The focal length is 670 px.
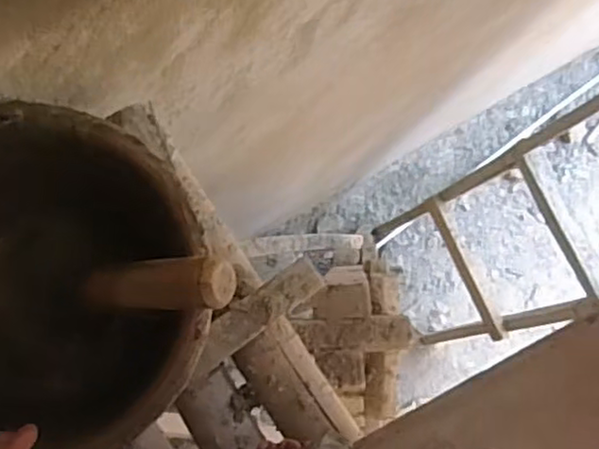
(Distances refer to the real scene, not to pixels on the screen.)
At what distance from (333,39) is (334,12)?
0.290 ft

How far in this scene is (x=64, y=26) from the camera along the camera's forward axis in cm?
55.8

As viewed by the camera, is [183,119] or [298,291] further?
[183,119]

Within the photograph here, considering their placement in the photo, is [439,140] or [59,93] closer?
[59,93]

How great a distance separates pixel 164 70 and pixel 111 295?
0.375m

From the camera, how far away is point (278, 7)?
30.37 inches

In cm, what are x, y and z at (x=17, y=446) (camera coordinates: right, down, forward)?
(-18.0, 14.1, 40.2)

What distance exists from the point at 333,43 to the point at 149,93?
1.119 feet

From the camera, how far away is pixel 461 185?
7.495 feet

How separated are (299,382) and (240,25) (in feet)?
1.312

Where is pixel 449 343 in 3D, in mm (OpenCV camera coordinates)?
(610, 497, 2806)

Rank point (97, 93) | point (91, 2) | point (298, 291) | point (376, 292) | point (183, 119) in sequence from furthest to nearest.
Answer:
point (183, 119), point (376, 292), point (97, 93), point (298, 291), point (91, 2)

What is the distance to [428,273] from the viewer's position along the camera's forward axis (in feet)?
9.215

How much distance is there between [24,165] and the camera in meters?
0.563

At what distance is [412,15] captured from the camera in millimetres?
1101

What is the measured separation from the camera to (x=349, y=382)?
2.320 feet

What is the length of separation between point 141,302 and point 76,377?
0.774 feet

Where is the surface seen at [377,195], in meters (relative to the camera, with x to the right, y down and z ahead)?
(0.316, -0.118, 2.840)

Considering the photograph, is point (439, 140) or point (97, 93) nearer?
point (97, 93)

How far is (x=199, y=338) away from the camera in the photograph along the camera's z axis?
1.445ft

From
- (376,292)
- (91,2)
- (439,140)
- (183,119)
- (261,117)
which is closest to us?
(91,2)

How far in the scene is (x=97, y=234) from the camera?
62.2cm

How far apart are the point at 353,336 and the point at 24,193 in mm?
365
